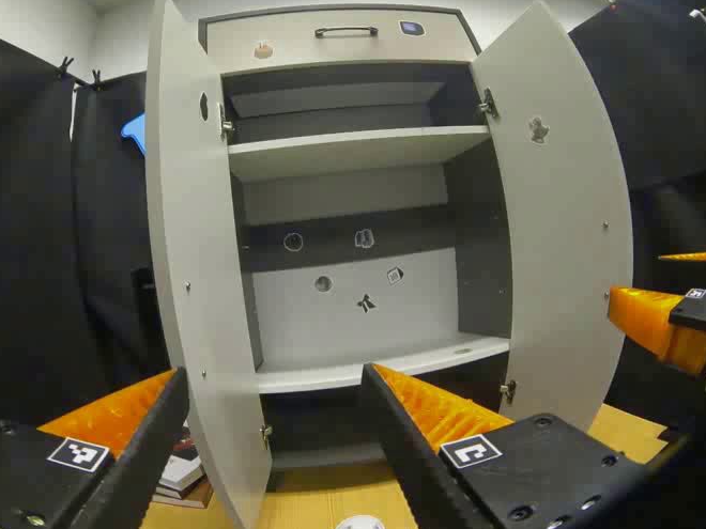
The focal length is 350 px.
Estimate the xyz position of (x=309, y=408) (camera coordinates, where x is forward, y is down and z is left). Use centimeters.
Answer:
(70.8, 37.2, 7.9)

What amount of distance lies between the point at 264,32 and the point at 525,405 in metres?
0.91

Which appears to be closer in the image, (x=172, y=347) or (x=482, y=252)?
(x=172, y=347)

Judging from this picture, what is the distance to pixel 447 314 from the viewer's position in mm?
767

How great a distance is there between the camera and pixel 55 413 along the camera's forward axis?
56.3 centimetres

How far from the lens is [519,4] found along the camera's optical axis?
161.9 cm

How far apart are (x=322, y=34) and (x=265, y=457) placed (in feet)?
2.85

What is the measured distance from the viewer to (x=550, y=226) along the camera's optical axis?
44.1 cm

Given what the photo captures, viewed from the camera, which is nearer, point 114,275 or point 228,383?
point 228,383

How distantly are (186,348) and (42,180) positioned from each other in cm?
87.2

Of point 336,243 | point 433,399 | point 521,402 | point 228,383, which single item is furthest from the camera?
point 336,243

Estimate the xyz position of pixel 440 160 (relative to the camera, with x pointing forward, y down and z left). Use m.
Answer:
(0.727, -0.256, -0.206)

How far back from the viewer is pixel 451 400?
0.12 m

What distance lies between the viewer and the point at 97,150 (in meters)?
0.79

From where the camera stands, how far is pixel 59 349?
25.09 inches

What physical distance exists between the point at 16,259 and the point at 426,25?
1153 mm

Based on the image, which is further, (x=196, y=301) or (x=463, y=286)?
(x=463, y=286)

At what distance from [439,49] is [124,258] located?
99.9cm

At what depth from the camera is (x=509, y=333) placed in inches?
22.93

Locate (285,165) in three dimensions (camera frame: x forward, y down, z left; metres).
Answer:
(0.591, -0.206, 0.121)

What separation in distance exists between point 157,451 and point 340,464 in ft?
1.85

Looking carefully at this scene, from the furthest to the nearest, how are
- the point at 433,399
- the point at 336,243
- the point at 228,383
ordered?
1. the point at 336,243
2. the point at 228,383
3. the point at 433,399

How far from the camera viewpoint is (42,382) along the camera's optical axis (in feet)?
1.82
